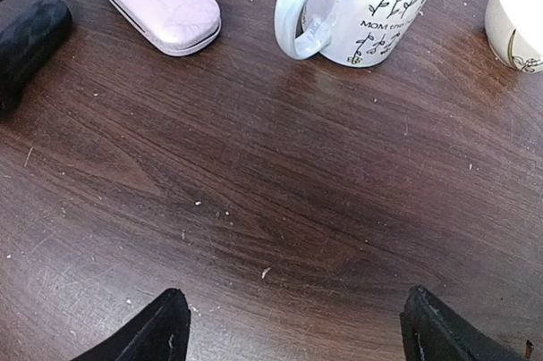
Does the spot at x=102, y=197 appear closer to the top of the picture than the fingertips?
yes
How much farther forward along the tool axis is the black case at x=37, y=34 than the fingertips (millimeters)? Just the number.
161
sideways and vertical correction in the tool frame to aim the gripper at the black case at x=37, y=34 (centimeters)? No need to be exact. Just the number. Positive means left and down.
[+24, -10]
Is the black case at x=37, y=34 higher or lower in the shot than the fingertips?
higher
